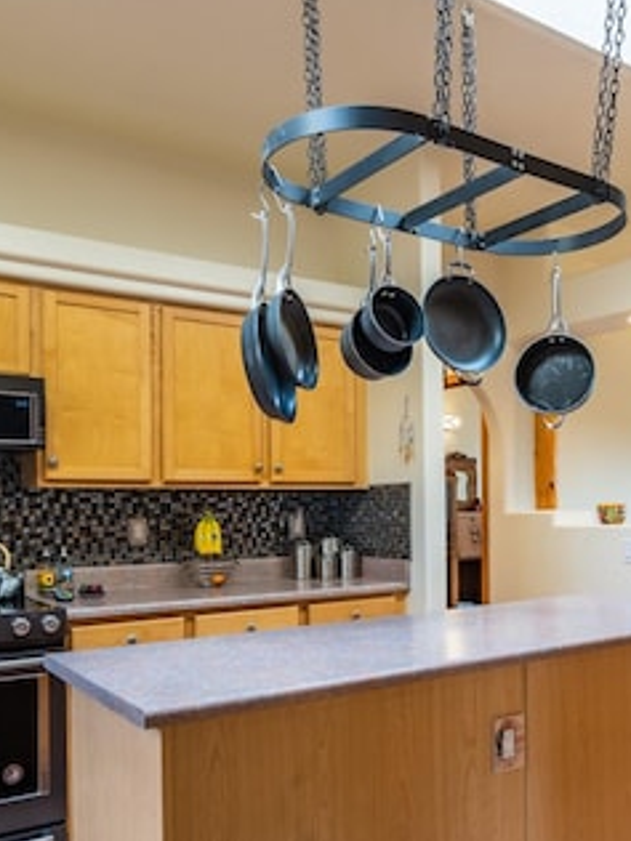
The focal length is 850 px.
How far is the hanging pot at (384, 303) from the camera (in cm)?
218.9
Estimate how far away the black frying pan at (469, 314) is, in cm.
228.1
